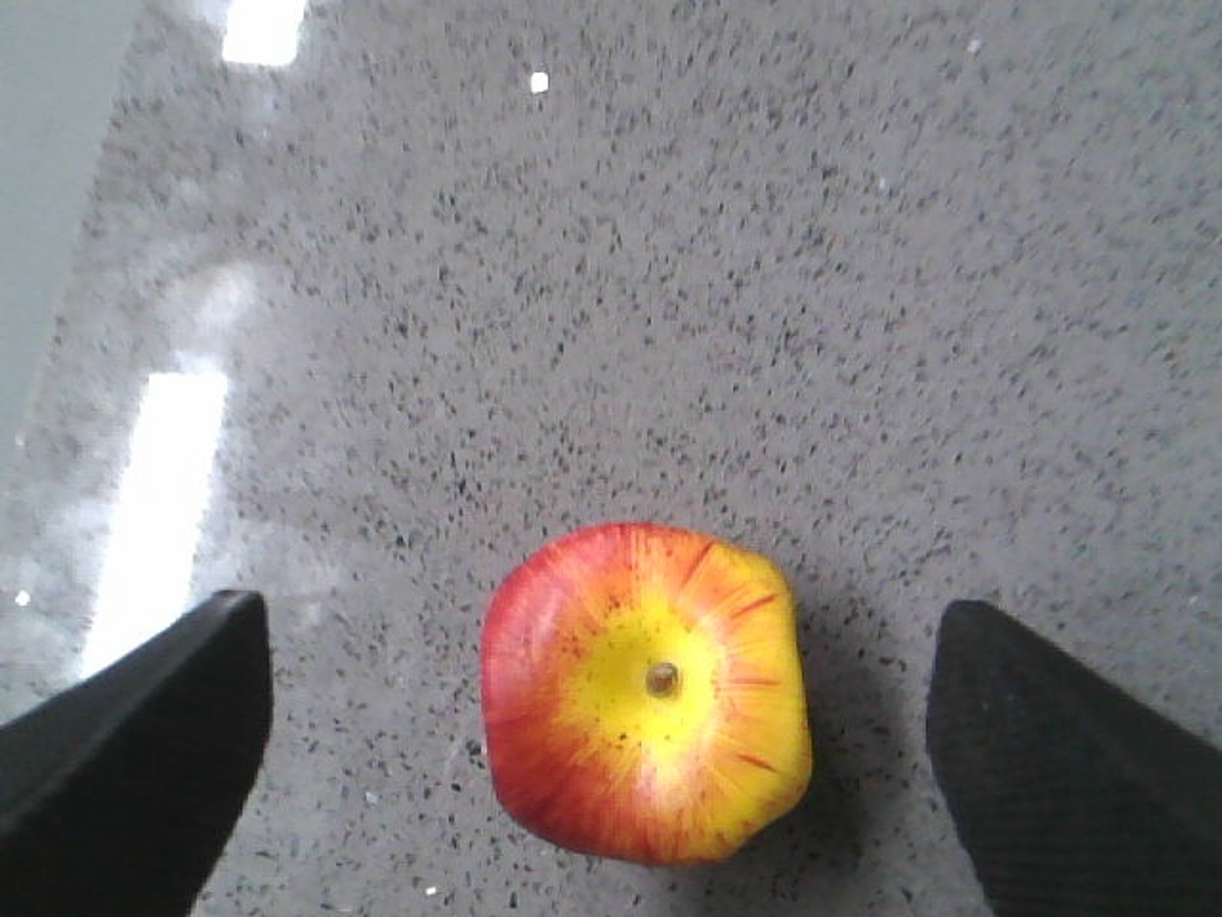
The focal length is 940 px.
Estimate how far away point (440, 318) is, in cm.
26.1
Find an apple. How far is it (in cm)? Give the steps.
Pixel: (646, 725)
Edge pixels: (626, 521), (660, 864)
Apparent span = √((660 - 626)² + (864 - 521)²) = 345 px
Physical span ≈ 6.0 cm
Depth = focal length · physical span / apparent span = 940 · 6.0 / 345 = 16.3 cm
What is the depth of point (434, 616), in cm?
23.6
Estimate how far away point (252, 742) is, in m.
0.11
